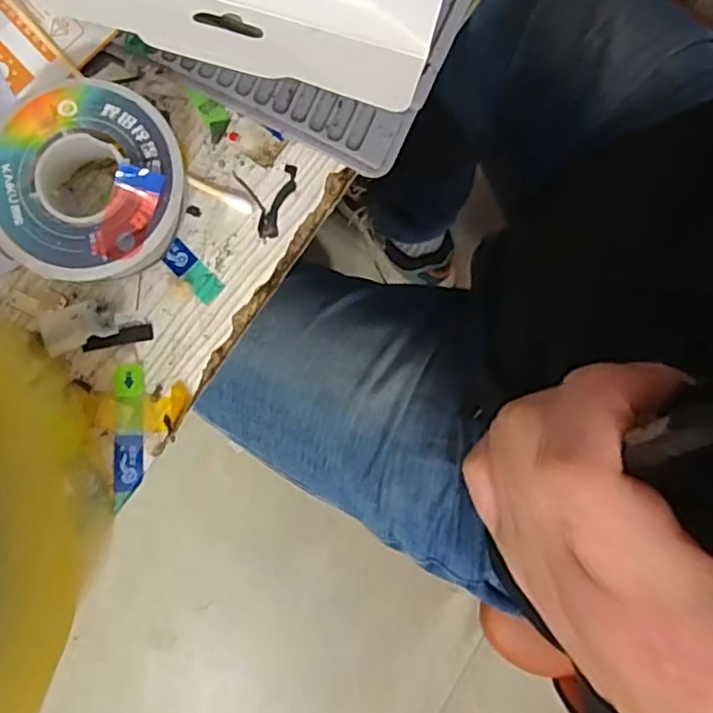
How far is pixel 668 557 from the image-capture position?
0.177 metres

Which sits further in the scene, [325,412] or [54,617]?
[325,412]

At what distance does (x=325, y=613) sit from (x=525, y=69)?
787 millimetres

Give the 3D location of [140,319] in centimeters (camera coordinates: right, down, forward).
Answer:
(-6.6, -1.1, 18.4)

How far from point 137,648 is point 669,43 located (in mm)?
922

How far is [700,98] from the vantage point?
459 millimetres

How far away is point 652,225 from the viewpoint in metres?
0.373

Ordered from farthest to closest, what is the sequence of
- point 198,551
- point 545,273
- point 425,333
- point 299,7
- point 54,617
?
point 198,551
point 425,333
point 545,273
point 299,7
point 54,617

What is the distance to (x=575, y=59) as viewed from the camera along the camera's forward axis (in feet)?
1.572

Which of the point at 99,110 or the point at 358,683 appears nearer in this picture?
the point at 99,110

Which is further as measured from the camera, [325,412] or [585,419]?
[325,412]

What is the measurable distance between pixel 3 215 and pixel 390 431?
0.304 meters

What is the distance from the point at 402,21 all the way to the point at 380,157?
1.68 inches

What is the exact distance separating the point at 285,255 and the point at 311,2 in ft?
0.263

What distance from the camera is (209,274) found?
0.618 feet

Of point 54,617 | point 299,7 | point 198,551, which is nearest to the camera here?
point 54,617

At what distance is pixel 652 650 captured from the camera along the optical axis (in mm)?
186

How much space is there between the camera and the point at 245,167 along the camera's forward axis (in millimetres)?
190

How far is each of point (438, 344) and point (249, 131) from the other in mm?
259

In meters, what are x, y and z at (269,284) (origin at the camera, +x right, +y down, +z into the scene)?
(-0.028, -0.023, 0.193)

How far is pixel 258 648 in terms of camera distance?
96.1cm

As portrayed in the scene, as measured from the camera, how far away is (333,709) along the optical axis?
0.993m

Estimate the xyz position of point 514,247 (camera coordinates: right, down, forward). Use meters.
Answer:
(0.091, -0.069, 0.395)
